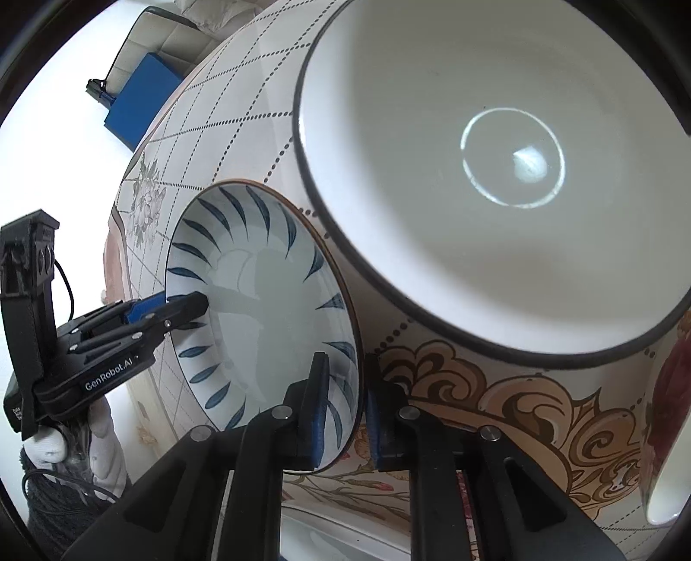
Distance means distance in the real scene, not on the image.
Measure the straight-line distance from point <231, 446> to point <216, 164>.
About 191 millimeters
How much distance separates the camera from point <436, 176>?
About 96 millimeters
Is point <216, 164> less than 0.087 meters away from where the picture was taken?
Nope
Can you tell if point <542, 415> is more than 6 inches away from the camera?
Nope
